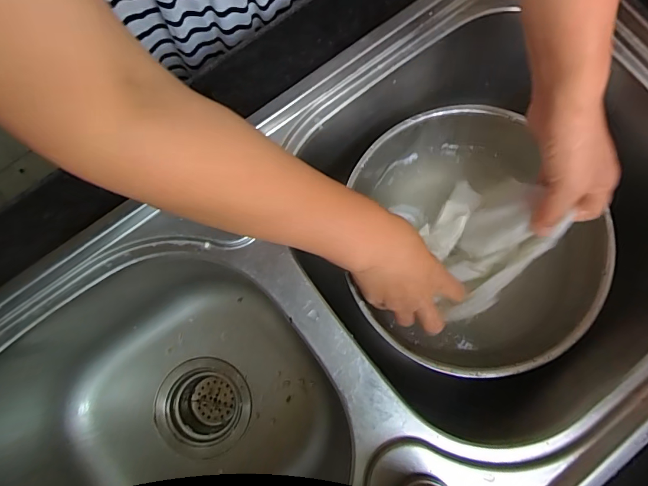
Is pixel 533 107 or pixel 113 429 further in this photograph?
pixel 113 429

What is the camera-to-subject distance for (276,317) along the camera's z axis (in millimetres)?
484

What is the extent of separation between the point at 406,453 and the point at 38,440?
359mm

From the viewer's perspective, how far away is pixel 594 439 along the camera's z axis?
1.014ft

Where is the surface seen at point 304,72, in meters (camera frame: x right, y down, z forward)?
(-0.017, -0.151, 0.361)

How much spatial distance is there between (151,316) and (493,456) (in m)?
0.371

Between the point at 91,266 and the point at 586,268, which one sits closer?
the point at 91,266

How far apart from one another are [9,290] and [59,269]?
3.8 centimetres

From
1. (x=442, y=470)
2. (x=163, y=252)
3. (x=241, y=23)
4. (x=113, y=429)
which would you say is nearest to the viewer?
(x=442, y=470)

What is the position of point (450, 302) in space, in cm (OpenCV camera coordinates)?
(13.8, 6.4, 44.4)

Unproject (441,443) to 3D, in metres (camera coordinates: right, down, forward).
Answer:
(0.091, 0.155, 0.316)

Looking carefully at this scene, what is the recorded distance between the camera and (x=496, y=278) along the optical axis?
43.2cm

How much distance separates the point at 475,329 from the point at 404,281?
0.494 ft

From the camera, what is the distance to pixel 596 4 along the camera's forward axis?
0.923ft

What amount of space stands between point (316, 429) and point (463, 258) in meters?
0.250

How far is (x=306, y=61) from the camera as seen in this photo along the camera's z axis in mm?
361

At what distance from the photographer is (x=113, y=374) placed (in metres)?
0.448

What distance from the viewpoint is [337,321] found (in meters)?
0.333

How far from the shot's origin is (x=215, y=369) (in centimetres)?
47.4

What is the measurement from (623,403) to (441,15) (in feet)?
1.184

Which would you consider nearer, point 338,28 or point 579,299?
point 338,28

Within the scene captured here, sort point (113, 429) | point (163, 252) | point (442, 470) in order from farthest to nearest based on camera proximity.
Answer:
point (113, 429)
point (163, 252)
point (442, 470)

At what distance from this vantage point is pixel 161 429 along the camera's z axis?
456mm
